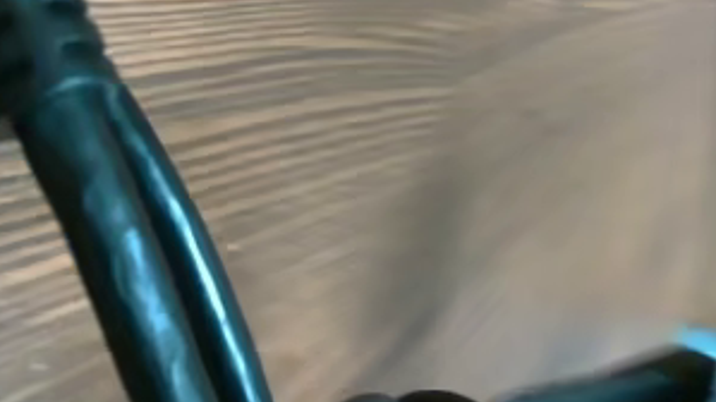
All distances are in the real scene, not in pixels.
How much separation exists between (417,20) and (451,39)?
0.028 metres

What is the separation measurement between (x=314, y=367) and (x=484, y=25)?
0.151 m

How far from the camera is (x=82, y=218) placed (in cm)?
5.3

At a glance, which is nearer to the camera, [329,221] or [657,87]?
[329,221]

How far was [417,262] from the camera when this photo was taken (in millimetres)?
279

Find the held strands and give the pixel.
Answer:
(173, 343)

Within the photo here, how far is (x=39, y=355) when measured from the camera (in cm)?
14.4

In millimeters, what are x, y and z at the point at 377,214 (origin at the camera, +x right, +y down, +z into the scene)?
(6, 4, 251)

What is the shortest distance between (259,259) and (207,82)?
0.049 metres

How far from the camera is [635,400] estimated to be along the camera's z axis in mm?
229

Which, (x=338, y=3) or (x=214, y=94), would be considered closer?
(x=214, y=94)

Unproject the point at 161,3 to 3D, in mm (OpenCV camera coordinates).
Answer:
(-41, -41, 162)

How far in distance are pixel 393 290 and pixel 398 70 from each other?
0.242 ft

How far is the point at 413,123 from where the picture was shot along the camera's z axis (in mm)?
264

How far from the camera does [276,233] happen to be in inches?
8.10

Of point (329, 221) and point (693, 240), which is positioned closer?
point (329, 221)

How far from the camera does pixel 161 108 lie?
0.540 ft

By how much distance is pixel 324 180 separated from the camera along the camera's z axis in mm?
222
